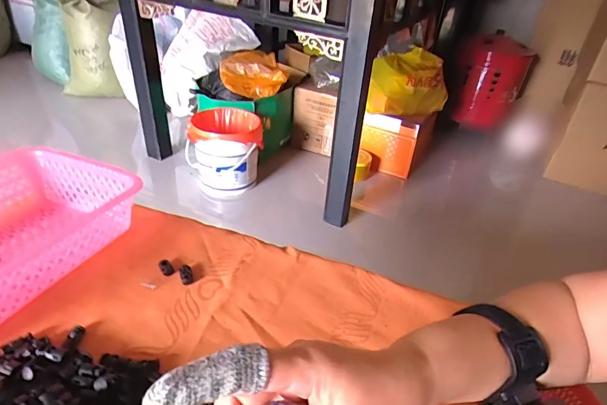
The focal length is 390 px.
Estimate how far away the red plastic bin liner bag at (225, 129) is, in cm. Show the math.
Edge pixels: (187, 122), (263, 130)
True size ≈ 30.0 cm
Size in pixels = sqrt((263 - 187)^2 + (130 - 122)^2) = 76 px
Depth = focal length * true size / size in pixels = 390 * 30.0 / 76 = 153.9 cm
